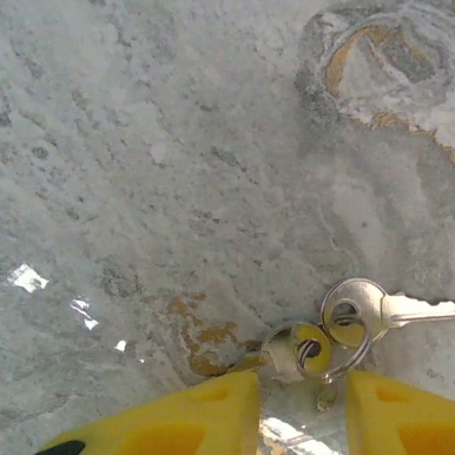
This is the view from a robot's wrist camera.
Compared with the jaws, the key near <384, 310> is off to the right.
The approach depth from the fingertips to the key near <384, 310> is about 8 millimetres.
